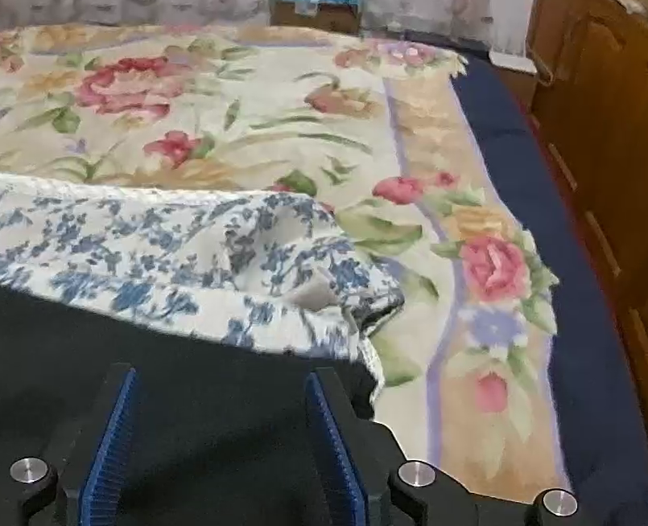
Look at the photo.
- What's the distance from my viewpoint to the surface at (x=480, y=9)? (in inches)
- The camera is 66.1 inches from the surface at (x=480, y=9).
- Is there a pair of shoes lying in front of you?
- No, I don't see any shoes here.
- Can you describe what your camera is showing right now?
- I'm looking across a bed covered with a cream and peach spread printed with flowers, with a white and blue floral cloth crumpled on it. Brown wooden furniture stands along the right side, beyond a strip of dark navy fabric. My black gripper with blue ridged pads is at the bottom of the view.
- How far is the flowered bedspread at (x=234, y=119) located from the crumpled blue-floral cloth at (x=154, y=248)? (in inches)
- Around 16.0 inches, point to point.
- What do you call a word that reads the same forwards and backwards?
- A palindrome.
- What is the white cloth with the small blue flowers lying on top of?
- It is lying on top of a bedspread printed with large pink and peach flowers.
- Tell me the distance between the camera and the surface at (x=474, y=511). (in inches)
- The surface at (x=474, y=511) sits about 2.8 inches away.
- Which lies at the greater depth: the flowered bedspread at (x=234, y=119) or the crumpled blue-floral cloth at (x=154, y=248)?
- It's the flowered bedspread.
